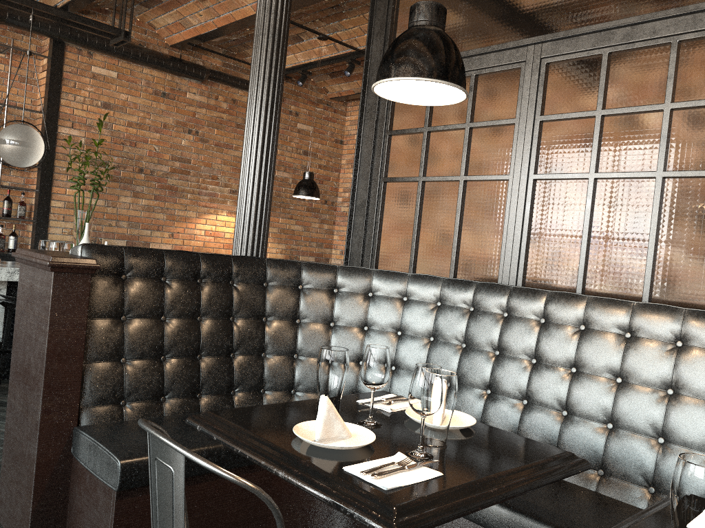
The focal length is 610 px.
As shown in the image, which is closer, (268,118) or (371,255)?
(268,118)

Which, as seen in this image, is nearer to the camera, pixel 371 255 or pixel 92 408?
pixel 92 408

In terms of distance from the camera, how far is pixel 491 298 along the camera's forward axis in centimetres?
277

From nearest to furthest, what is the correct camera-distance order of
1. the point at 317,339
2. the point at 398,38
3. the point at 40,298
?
the point at 398,38 < the point at 40,298 < the point at 317,339

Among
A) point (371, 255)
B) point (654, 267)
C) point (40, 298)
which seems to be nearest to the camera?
point (40, 298)

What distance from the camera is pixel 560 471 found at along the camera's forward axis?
5.58ft

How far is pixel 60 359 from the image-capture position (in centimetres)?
231

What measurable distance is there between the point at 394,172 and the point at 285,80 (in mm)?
5100

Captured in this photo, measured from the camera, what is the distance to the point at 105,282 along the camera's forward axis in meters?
2.51

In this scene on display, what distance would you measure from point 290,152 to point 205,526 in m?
6.82

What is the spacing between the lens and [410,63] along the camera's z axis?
171cm

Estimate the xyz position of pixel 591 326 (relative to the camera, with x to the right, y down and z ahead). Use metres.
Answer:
(0.95, 0.25, 2.42)

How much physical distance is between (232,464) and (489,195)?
1951mm

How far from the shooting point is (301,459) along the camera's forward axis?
59.9 inches

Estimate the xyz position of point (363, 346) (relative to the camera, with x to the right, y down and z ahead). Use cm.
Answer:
(5, 41, 305)

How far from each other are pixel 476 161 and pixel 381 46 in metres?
1.17

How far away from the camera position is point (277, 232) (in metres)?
8.57

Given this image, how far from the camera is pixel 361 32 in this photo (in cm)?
645

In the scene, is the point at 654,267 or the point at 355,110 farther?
the point at 355,110

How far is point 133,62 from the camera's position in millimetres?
6804

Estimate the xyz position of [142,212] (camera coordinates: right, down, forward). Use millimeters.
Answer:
(-2482, -605, 7205)

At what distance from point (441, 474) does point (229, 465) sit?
1115 mm

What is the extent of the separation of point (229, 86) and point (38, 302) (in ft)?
19.7
